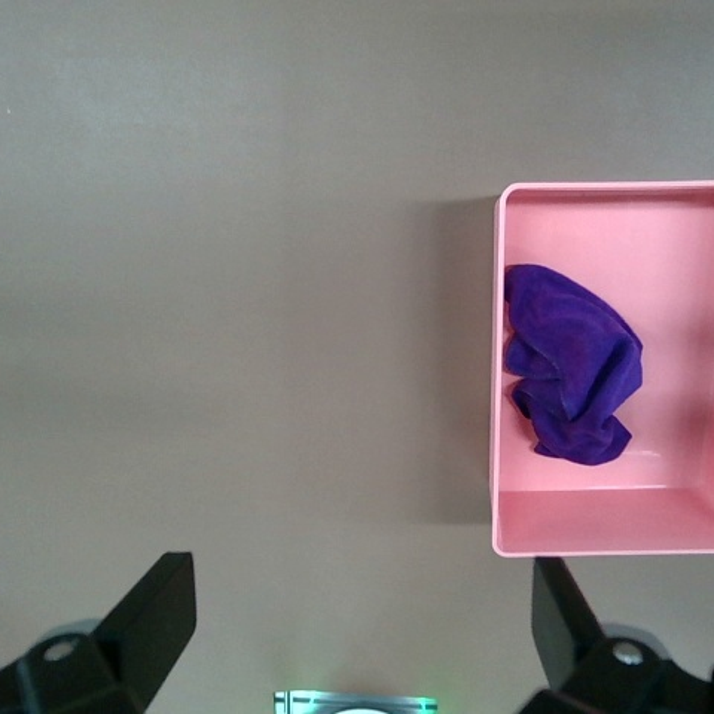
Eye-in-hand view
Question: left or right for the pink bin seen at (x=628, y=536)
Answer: right

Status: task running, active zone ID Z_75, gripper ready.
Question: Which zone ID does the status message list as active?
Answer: Z_75

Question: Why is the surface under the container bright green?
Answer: It isn't green; it's plain grey.

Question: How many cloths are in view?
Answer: There is one cloth in view.

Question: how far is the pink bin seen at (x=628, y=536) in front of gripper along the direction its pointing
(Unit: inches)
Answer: 14.0 inches

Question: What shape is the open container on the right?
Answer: It looks rectangular with rounded corners.

